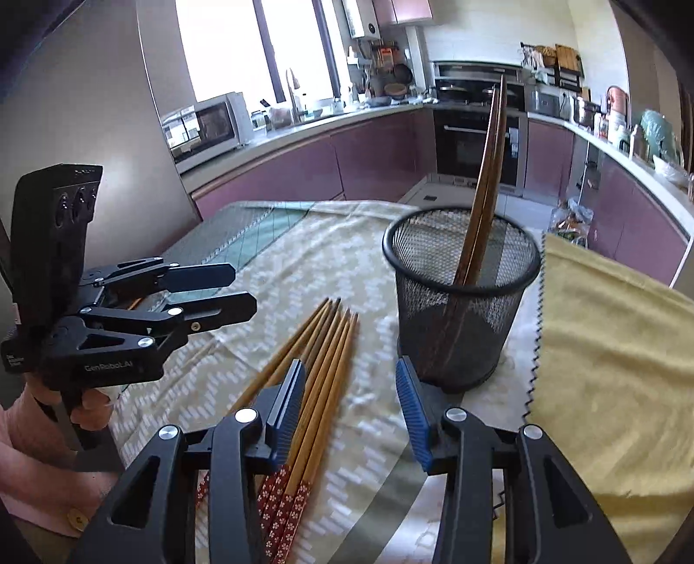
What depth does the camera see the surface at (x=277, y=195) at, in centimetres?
91.4 centimetres.
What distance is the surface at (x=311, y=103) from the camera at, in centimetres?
145.5 centimetres.
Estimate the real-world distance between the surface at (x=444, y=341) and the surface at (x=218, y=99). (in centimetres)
108.3 centimetres.
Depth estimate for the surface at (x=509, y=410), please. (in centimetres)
14.5 centimetres.
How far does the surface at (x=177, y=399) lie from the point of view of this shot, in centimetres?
19.4 centimetres.
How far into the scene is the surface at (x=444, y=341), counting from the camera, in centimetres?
13.9 centimetres.
